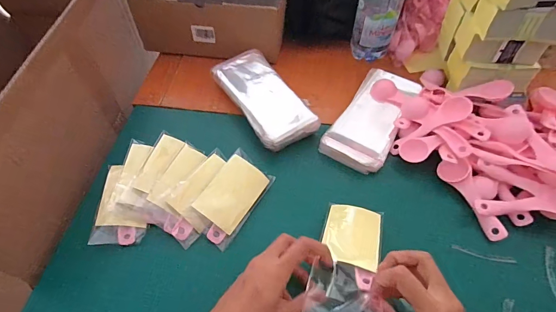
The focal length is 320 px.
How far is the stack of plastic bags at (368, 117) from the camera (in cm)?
49.3
